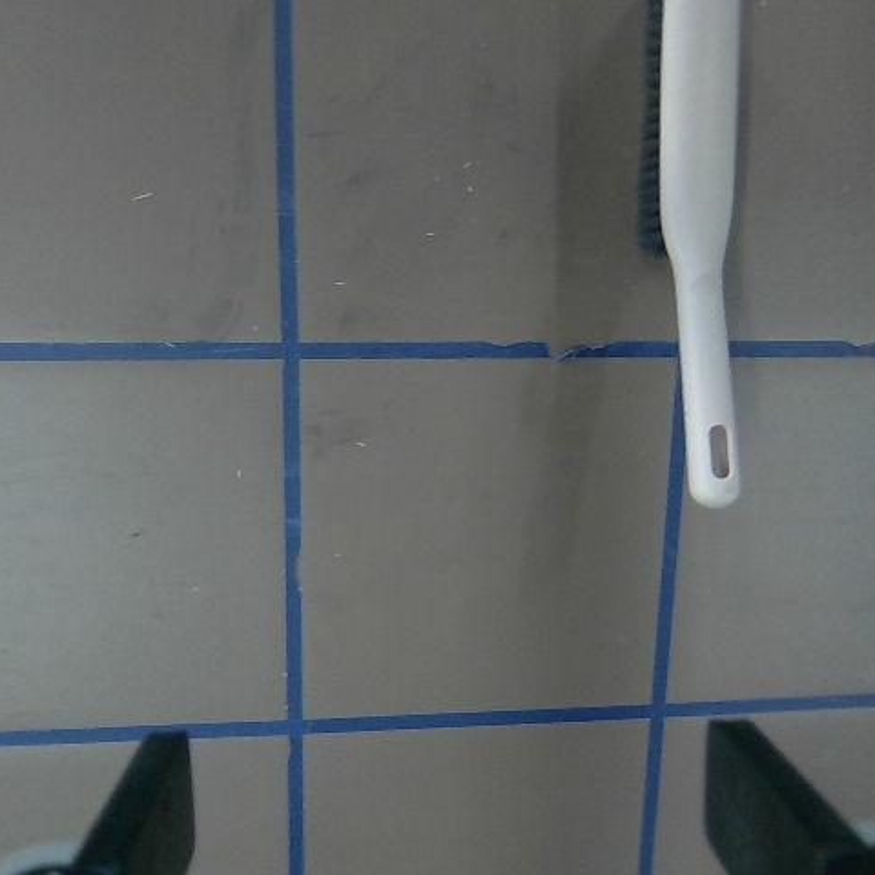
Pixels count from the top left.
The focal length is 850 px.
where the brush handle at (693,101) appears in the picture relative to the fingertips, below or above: above
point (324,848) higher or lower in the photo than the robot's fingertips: lower
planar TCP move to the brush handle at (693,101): right by 14.5 centimetres, up by 20.1 centimetres
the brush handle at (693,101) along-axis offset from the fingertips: 29.3 centimetres
